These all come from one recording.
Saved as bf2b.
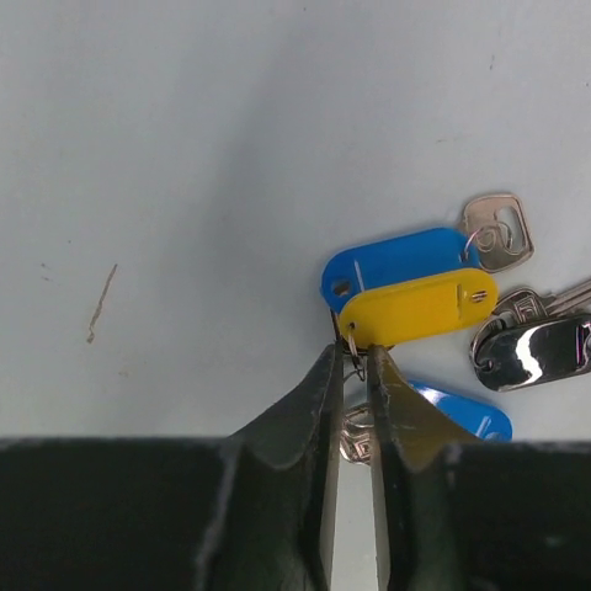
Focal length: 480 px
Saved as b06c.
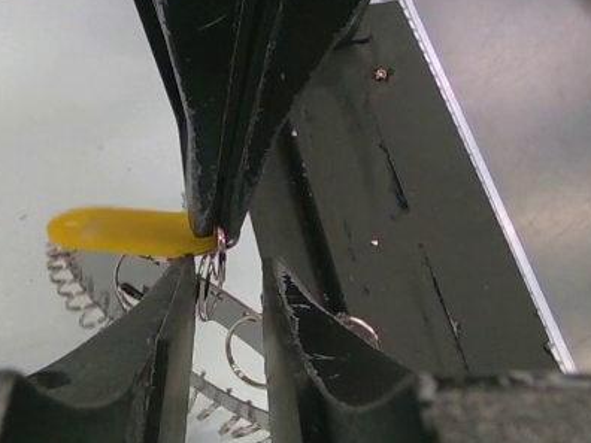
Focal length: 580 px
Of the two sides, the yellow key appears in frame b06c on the left.
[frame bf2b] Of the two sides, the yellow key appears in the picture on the right.
